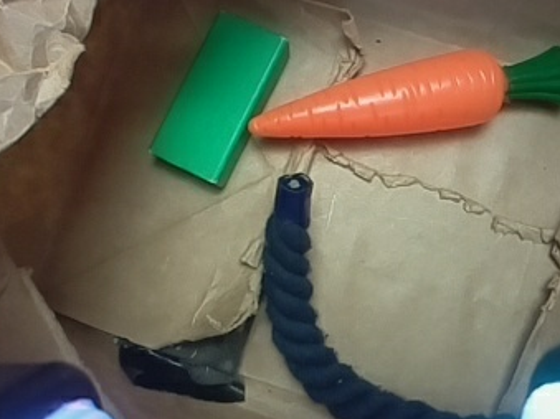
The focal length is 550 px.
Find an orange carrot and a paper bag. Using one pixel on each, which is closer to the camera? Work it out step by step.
Orange carrot: at (402, 96), depth: about 19.6 cm
Paper bag: at (12, 50), depth: about 12.0 cm
Compare the depths: 12.0 < 19.6
Closer to the camera: paper bag
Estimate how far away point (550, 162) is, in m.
0.217
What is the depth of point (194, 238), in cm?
21.4
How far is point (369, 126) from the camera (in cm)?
20.0
